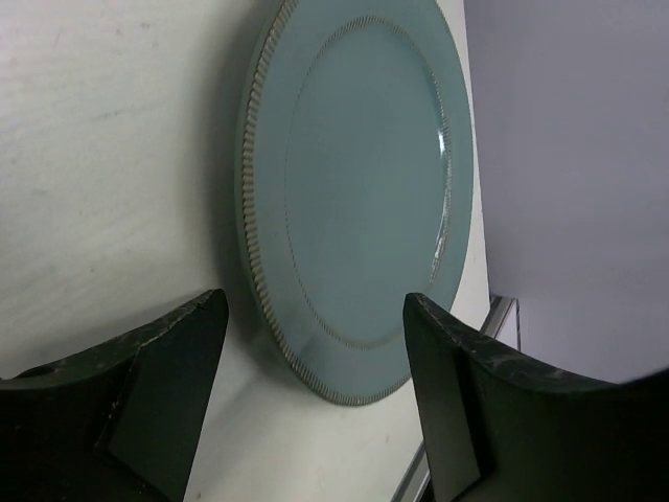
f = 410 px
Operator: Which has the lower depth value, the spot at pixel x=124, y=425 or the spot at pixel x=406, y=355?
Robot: the spot at pixel x=124, y=425
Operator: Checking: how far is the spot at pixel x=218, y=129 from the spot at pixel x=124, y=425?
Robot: roughly 0.103 m
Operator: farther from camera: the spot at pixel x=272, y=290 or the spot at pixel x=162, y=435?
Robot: the spot at pixel x=272, y=290
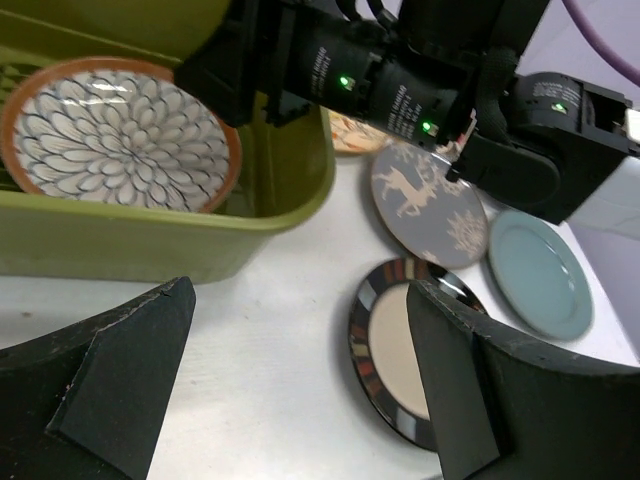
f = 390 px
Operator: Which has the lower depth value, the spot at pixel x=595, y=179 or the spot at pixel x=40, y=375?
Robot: the spot at pixel x=40, y=375
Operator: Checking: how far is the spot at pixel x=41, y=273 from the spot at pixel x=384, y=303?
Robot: roughly 0.344 m
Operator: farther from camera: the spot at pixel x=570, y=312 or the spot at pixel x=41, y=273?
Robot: the spot at pixel x=570, y=312
